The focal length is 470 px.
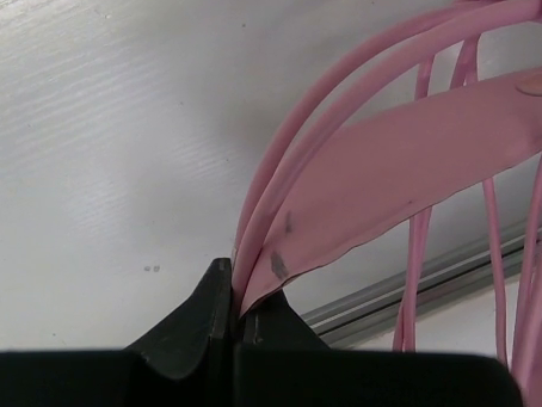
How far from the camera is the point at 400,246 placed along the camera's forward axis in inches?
11.97

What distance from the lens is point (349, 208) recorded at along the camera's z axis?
0.108m

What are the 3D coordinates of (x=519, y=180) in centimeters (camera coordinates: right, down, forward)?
(15.8, -1.4, 29.8)

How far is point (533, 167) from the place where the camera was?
0.968ft

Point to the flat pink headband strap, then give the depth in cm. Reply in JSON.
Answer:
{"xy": [408, 180], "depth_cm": 10.8}

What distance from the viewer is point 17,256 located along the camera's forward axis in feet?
0.820

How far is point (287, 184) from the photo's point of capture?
0.362 feet

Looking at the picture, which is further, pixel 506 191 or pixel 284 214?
pixel 506 191

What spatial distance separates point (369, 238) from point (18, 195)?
0.198m

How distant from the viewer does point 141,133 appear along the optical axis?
0.759 ft

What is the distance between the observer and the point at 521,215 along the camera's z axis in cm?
31.4

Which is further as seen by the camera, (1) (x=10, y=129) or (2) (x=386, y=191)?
(1) (x=10, y=129)

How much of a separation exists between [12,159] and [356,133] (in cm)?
17.9

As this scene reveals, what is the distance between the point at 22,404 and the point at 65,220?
0.233 metres

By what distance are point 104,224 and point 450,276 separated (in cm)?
23.1

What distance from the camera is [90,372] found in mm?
34

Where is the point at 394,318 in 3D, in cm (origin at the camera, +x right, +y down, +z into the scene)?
(8.8, 8.1, 33.1)

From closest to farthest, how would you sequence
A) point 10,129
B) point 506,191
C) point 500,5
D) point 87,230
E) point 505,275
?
point 500,5 → point 10,129 → point 87,230 → point 506,191 → point 505,275
